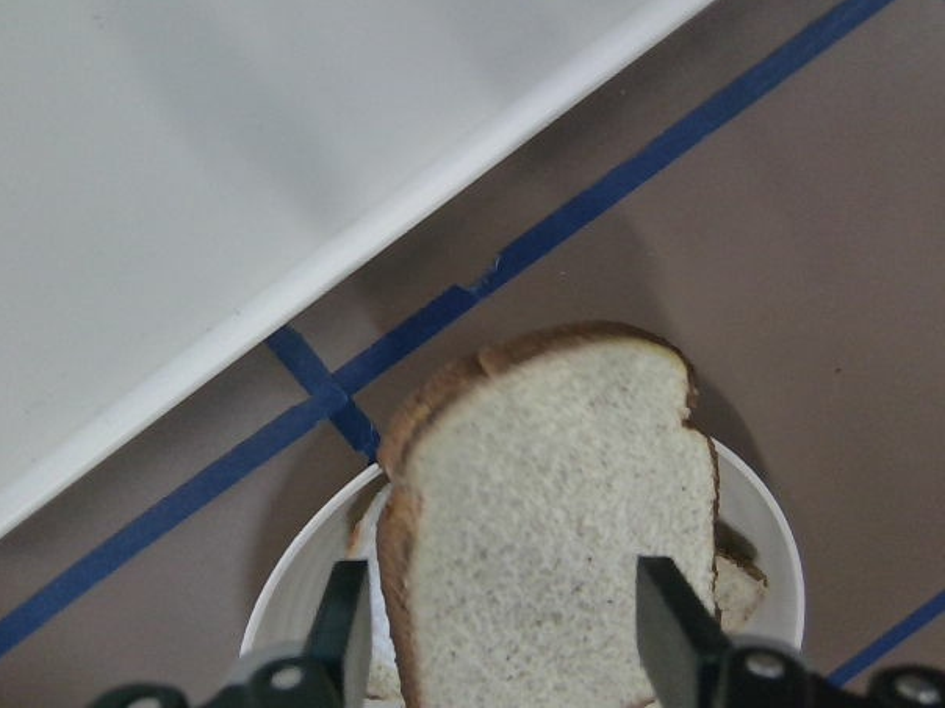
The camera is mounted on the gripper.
tool-frame move to the bread at <546, 461>:
Right 0.6 in, up 0.7 in, forward 1.7 in
